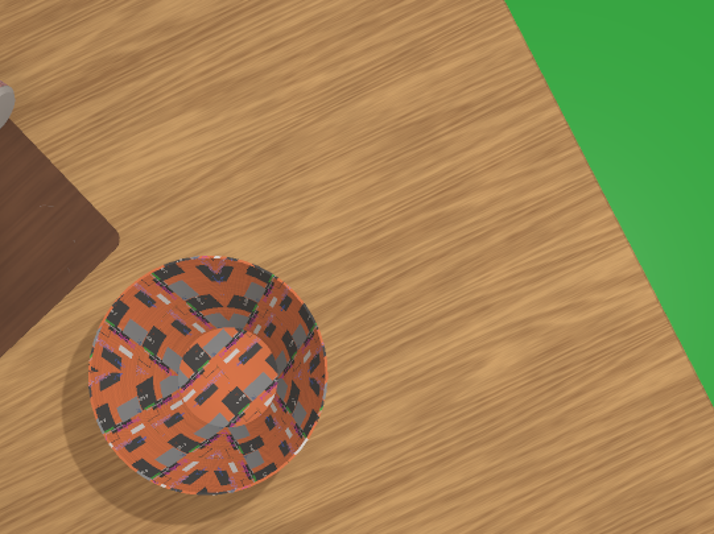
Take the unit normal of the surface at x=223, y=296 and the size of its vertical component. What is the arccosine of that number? about 62 deg
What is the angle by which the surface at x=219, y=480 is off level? about 64 deg
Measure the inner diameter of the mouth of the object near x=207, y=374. about 19.6 centimetres
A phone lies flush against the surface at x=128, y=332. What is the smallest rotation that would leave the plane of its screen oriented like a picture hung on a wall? about 27 deg
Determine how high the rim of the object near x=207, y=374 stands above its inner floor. about 10.1 centimetres
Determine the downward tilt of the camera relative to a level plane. about 82 deg
